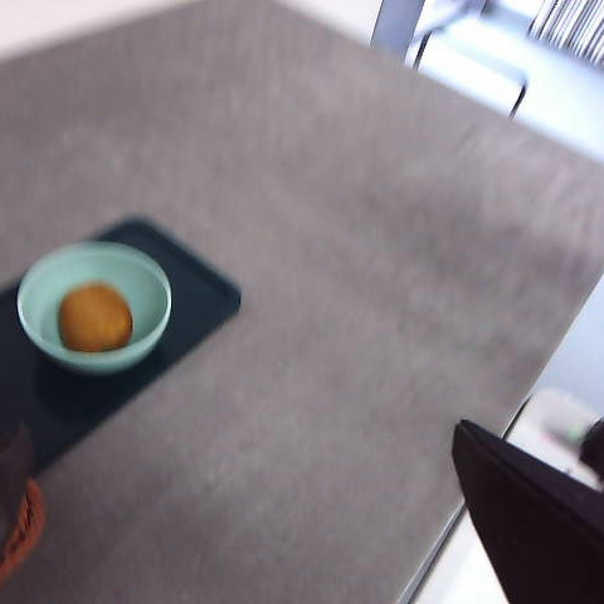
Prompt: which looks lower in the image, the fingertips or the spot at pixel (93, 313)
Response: In the image, the fingertips appear lower than the spot at pixel (93, 313).

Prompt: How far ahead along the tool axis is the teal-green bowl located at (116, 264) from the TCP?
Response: 15.4 inches in the pointing direction.

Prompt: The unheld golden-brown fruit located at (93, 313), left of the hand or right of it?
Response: Left, judging by the image.

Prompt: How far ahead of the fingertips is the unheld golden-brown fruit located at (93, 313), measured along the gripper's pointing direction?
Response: Around 13.0 inches to go.

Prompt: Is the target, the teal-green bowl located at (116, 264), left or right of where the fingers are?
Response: Left, judging by the image.

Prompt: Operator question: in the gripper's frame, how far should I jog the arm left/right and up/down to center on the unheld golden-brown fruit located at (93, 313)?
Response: Move the gripper 4.9 inches left and 4.0 inches down.

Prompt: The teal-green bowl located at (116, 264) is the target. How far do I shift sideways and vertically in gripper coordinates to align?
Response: In the end effector's frame, pointing the fingers straight at the teal-green bowl located at (116, 264) calls for a shift of 4.6 inches left and 3.1 inches down.

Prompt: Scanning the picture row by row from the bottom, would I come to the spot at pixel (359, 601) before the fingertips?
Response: Yes.

